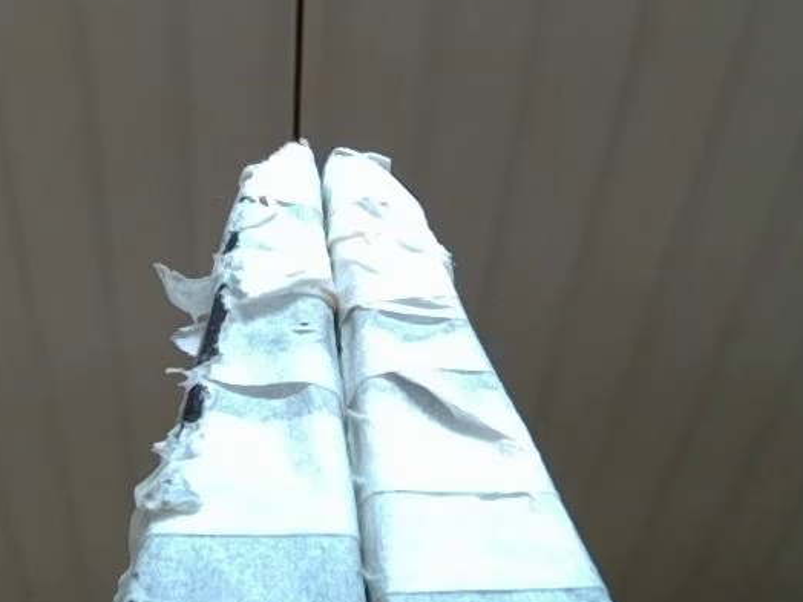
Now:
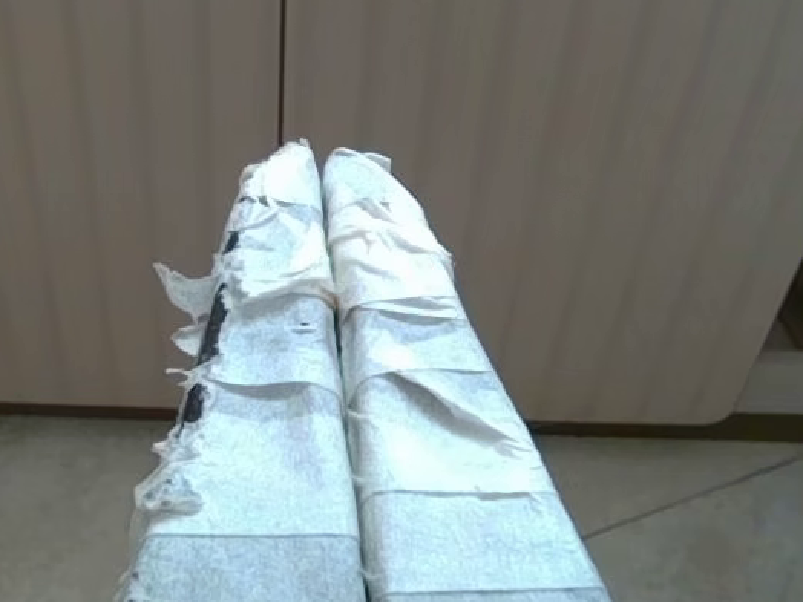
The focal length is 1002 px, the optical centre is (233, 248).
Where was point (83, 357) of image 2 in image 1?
[47, 566]
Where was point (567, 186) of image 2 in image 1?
[661, 400]
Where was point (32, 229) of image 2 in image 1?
out of view
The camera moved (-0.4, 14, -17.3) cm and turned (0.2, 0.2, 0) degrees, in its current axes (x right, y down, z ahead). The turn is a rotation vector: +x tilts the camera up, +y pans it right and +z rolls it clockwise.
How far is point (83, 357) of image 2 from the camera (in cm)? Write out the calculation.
Match in image 1: (47, 566)
Lens distortion: small
Without the rotation = (47, 566) rotated by (-0.2, -0.2, 0) degrees = (43, 570)
Disparity in y = 570 - 357 = 213 px
Pixels from centre = 570 - 248 = 322 px
Depth = (focal length * move down - pixels from centre * move ahead) / disparity = (1002 * 14 - 322 * (-17.3)) / 213 = (14028 - (-5570.6)) / 213 = 19598.6 / 213 = 92.0 cm
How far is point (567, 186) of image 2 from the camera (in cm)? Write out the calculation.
Match in image 1: (661, 400)
Lens distortion: small
Without the rotation = (661, 400) rotated by (-0.2, -0.2, 0) degrees = (657, 403)
Disparity in y = 403 - 186 = 217 px
Pixels from centre = 403 - 248 = 155 px
Depth = (focal length * move down - pixels from centre * move ahead) / disparity = (1002 * 14 - 155 * (-17.3)) / 217 = (14028 - (-2681.5)) / 217 = 16709.5 / 217 = 77.0 cm
